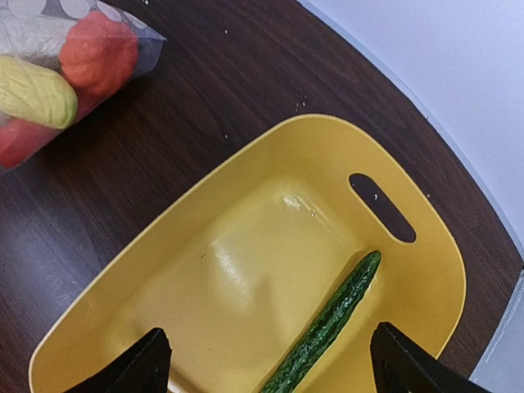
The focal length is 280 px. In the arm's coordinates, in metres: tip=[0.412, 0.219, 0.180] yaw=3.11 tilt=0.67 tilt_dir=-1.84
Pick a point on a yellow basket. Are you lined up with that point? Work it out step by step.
Yellow basket: pixel (233, 270)
Going straight down, the gripper lands at: (238, 292)
Gap right in the picture ≈ -0.005 m
Gap up in the picture ≈ 0.022 m
Picture right, in the arm's axes = (cos(yaw), sin(yaw)) = (cos(3.11), sin(3.11)) = (-1.000, 0.032)
Picture up, in the arm's axes = (-sin(yaw), cos(yaw)) = (-0.032, -1.000)
Move = gap right × picture right + gap up × picture up = -0.005 × (-1.000, 0.032) + 0.022 × (-0.032, -1.000) = (0.004, -0.022) m
Target = tip + move = (0.412, 0.219) + (0.004, -0.022) = (0.416, 0.197) m
Length of the move = √(0.004² + (-0.022)²) = 0.022 m
Lined up (within 0.02 m)? 0.022 ≥ 0.02, so no
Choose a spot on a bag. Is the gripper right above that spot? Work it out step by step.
Bag: pixel (70, 52)
Going straight down, the gripper lands at: (238, 292)
Gap right in the picture ≈ -0.153 m
Gap up in the picture ≈ 0.187 m
Picture right, in the arm's axes = (cos(yaw), sin(yaw)) = (cos(3.11), sin(3.11)) = (-1.000, 0.032)
Picture up, in the arm's axes = (-sin(yaw), cos(yaw)) = (-0.032, -1.000)
Move = gap right × picture right + gap up × picture up = -0.153 × (-1.000, 0.032) + 0.187 × (-0.032, -1.000) = (0.147, -0.192) m
Target = tip + move = (0.412, 0.219) + (0.147, -0.192) = (0.559, 0.027) m
Length of the move = √(0.147² + (-0.192)²) = 0.242 m
Lined up (within 0.02 m)? 0.242 ≥ 0.02, so no
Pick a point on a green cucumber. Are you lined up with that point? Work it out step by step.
Green cucumber: pixel (326, 327)
Going straight down, the gripper lands at: (238, 292)
Gap right in the picture ≈ 0.080 m
Gap up in the picture ≈ -0.035 m
Picture right, in the arm's axes = (cos(yaw), sin(yaw)) = (cos(3.11), sin(3.11)) = (-1.000, 0.032)
Picture up, in the arm's axes = (-sin(yaw), cos(yaw)) = (-0.032, -1.000)
Move = gap right × picture right + gap up × picture up = 0.080 × (-1.000, 0.032) + (-0.035) × (-0.032, -1.000) = (-0.079, 0.038) m
Target = tip + move = (0.412, 0.219) + (-0.079, 0.038) = (0.333, 0.257) m
Length of the move = √((-0.079)² + 0.038²) = 0.088 m
Lined up (within 0.02 m)? 0.088 ≥ 0.02, so no
